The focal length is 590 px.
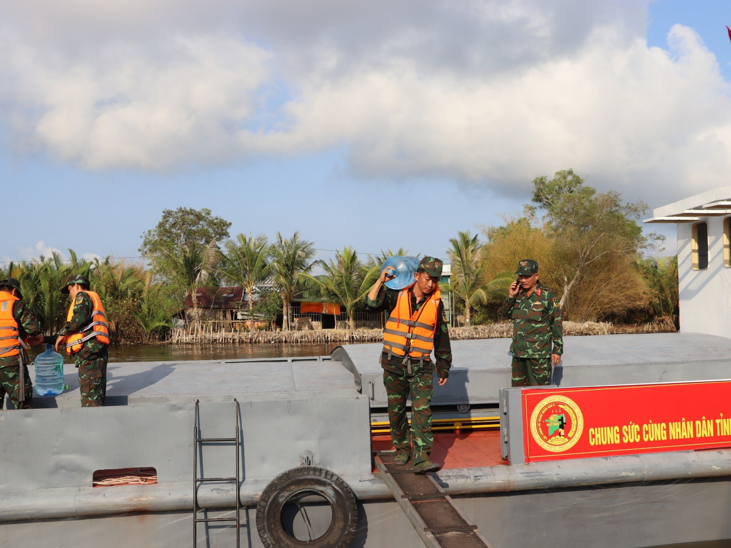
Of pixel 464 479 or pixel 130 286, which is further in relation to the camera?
pixel 130 286

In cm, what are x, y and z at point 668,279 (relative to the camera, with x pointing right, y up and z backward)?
(1389, -26, -2703)

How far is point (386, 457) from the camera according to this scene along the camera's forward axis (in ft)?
15.7

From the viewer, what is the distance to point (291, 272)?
27.4 m

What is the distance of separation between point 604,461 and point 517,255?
25596 millimetres

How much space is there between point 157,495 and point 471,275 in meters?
24.5

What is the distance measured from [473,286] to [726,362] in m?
22.2

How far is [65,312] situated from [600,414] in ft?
77.9

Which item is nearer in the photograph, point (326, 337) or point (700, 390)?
point (700, 390)

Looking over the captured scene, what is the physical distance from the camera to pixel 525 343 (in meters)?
5.35

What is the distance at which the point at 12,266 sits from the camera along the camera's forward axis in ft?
74.0

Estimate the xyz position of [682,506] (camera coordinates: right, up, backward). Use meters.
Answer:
(2.67, -1.96, -4.96)

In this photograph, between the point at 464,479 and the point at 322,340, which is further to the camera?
the point at 322,340

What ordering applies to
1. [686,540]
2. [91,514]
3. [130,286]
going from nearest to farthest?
1. [91,514]
2. [686,540]
3. [130,286]

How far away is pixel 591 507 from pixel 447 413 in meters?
1.47

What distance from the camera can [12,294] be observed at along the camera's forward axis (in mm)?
5090

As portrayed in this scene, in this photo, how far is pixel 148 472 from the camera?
4.54 metres

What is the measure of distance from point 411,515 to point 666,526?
2.66m

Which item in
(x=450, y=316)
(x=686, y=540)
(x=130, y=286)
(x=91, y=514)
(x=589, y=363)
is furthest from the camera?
(x=450, y=316)

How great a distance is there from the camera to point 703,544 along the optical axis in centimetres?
510

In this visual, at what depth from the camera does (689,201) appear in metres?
8.06

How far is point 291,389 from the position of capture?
509 cm

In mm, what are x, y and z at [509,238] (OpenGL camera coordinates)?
(7384, 1837, -30239)
